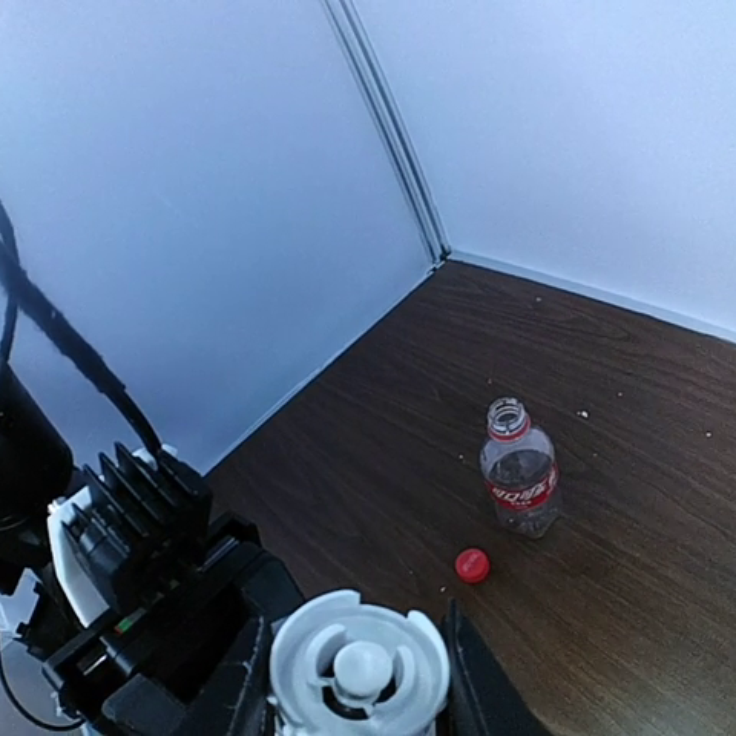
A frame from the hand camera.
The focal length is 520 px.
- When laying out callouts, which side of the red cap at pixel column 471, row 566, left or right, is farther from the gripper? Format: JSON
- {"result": "right"}
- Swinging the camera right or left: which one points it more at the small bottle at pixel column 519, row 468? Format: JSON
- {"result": "right"}
